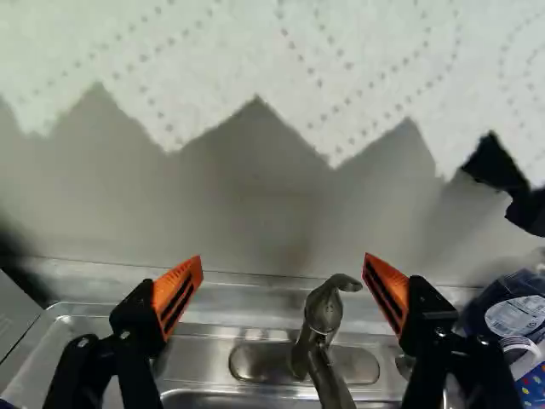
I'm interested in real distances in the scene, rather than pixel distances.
The distance separating the spot at pixel (x=435, y=349) and the spot at pixel (x=107, y=151) is roughly 358 mm.
The nearer to the camera, of the spot at pixel (x=107, y=151) and the spot at pixel (x=380, y=364), is the spot at pixel (x=107, y=151).
Along the camera's viewing axis, the spot at pixel (x=438, y=179) is 268 mm out.
Seen from the camera, of the spot at pixel (x=77, y=329) and the spot at pixel (x=435, y=349) the further one is the spot at pixel (x=77, y=329).
Of the spot at pixel (x=73, y=288) and the spot at pixel (x=258, y=115), the more distant from the viewpoint is the spot at pixel (x=73, y=288).
The actual distance between the spot at pixel (x=77, y=329) and the spot at pixel (x=380, y=364) is close to 568 mm.
